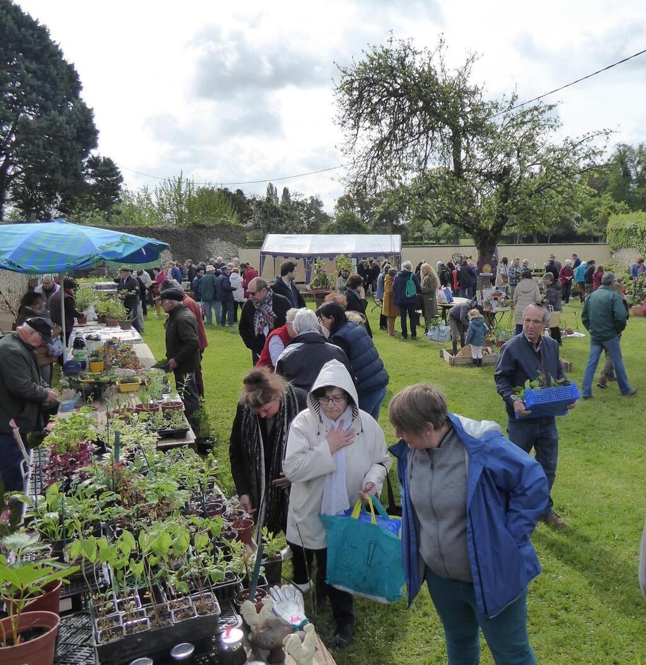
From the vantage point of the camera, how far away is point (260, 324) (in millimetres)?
6750

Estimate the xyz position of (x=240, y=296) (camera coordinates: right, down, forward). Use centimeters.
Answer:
(-239, -104, 1547)

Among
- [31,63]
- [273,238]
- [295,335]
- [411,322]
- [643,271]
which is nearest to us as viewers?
[295,335]

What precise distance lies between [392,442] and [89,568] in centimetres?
407

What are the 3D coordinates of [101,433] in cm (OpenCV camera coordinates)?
(-170, 78, 414)

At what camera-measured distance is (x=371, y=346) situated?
4750mm

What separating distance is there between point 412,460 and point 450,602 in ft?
2.02

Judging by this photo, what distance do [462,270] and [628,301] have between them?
5.09 m

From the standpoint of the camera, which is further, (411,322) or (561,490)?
(411,322)

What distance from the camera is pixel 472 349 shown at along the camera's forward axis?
9781mm

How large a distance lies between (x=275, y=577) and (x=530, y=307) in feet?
8.63

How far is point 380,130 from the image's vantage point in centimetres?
1980

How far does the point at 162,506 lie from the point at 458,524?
66.0 inches

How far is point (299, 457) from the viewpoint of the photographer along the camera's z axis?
2748 millimetres

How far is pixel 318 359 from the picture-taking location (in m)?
3.88

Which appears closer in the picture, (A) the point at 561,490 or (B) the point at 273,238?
(A) the point at 561,490

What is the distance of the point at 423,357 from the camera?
34.6ft

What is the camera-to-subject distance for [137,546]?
2537 mm

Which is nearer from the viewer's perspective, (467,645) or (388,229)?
(467,645)

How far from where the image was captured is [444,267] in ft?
66.8

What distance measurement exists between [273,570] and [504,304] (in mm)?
10449

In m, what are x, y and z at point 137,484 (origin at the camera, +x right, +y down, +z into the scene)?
(-1.05, 0.86, 3.03)

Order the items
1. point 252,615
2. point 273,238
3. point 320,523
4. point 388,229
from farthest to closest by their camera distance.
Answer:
point 388,229
point 273,238
point 320,523
point 252,615
